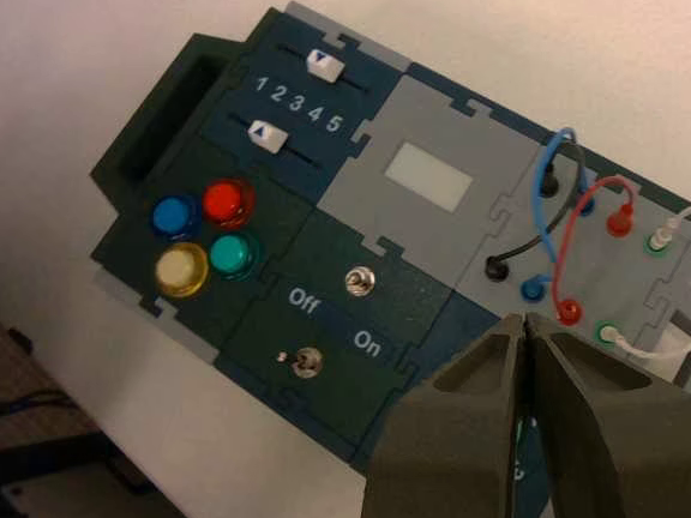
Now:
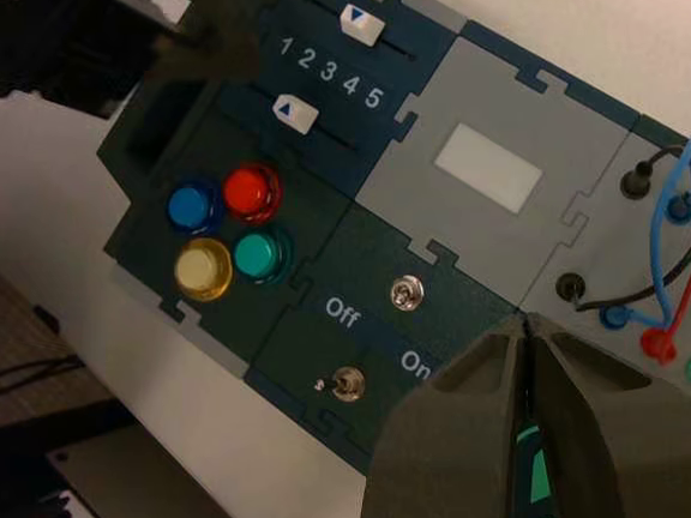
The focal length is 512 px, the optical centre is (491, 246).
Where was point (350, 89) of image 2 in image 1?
[315, 117]
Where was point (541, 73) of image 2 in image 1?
[471, 101]
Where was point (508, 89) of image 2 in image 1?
[444, 114]
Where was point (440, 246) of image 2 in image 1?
[388, 241]
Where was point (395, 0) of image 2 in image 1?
[352, 47]
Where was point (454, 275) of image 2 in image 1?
[400, 265]
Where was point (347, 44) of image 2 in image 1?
[312, 82]
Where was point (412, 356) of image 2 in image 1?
[363, 335]
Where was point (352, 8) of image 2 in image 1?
[316, 52]
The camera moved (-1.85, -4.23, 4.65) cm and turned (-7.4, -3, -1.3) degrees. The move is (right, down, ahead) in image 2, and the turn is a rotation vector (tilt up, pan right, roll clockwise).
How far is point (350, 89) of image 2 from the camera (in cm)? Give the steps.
In image 1: (315, 117)
Lens distortion: small
With the camera's turn undone = (315, 117) rotated by (7.4, 3, 1.3) degrees = (342, 43)
Shift in y = 43 - 89 = -46 px
Pixels from centre = 43 - 246 = -203 px
Depth = (focal length * move down - pixels from centre * move ahead) / shift = (512 * (-4.23) - (-203) * 4.65) / (-46) = (-2165.76 - (-943.95)) / (-46) = -1221.81 / (-46) = 26.6 cm
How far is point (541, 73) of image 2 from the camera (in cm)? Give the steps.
In image 1: (471, 101)
Lens distortion: small
With the camera's turn undone = (471, 101) rotated by (7.4, 3, 1.3) degrees = (502, 26)
Shift in y = 26 - 73 = -47 px
Pixels from centre = 26 - 246 = -220 px
Depth = (focal length * move down - pixels from centre * move ahead) / shift = (512 * (-4.23) - (-220) * 4.65) / (-47) = (-2165.76 - (-1023)) / (-47) = -1142.76 / (-47) = 24.3 cm
